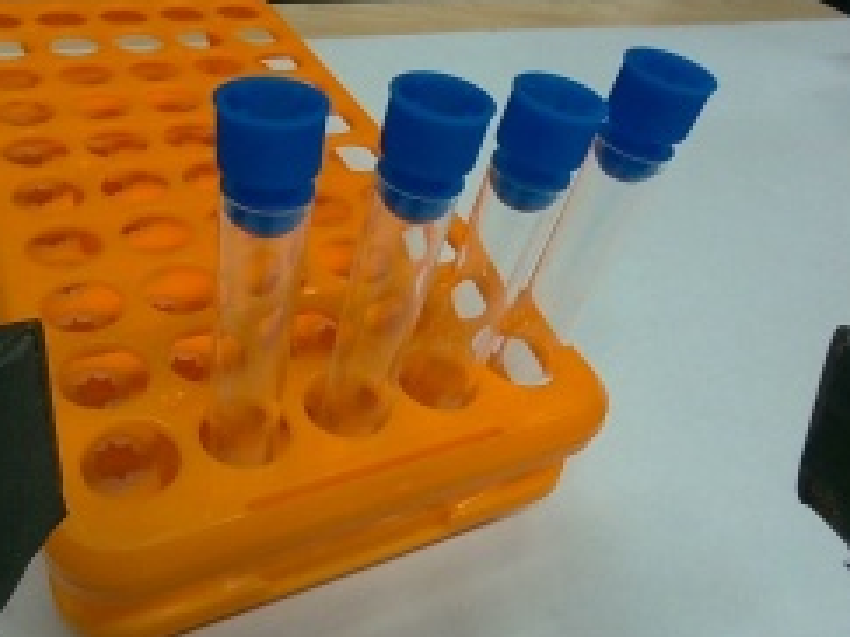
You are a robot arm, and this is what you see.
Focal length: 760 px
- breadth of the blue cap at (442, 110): 15 millimetres
